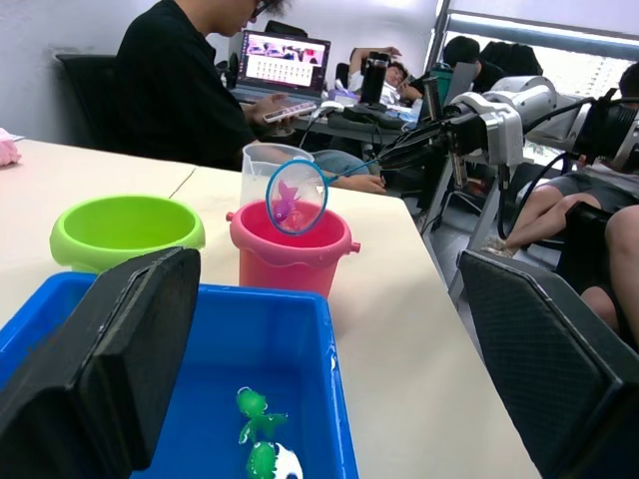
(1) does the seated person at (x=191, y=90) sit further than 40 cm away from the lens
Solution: yes
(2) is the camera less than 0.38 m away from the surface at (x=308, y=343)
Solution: yes
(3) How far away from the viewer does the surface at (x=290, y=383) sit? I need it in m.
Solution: Around 0.297 m.
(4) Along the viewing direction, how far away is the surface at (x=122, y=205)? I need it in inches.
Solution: The surface at (x=122, y=205) sits about 15.0 in away.
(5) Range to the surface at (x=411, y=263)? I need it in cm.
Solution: 53.2 cm from the camera.
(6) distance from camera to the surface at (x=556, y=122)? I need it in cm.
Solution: 43.2 cm from the camera.
